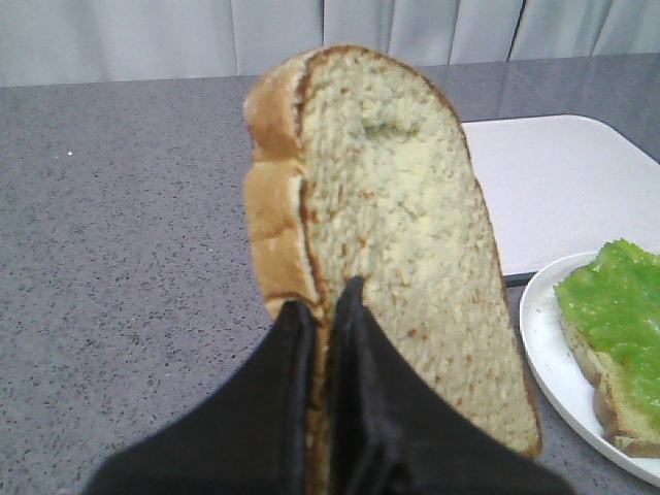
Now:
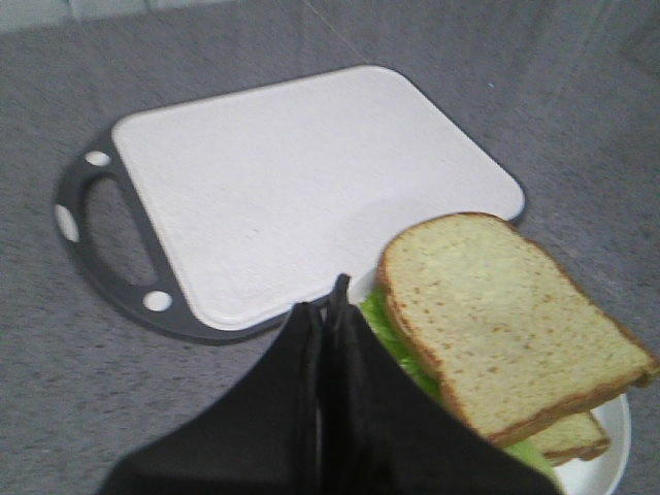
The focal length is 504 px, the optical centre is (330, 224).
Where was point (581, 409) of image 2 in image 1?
out of view
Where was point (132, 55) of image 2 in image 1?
hidden
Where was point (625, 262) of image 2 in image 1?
out of view
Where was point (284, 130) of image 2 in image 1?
[489, 153]
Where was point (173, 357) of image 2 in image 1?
hidden
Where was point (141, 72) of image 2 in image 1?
hidden
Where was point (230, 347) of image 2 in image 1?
hidden
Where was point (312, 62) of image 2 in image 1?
[517, 110]
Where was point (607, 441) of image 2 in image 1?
out of view
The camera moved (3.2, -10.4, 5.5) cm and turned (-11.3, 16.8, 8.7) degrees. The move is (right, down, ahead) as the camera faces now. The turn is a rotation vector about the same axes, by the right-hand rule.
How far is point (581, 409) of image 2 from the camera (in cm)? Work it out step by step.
In image 1: out of view, so can't triangulate
Estimated depth ≈ 25.9 cm
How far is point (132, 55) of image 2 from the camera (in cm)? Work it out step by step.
In image 1: hidden, so can't triangulate
Estimated depth ≈ 53.7 cm
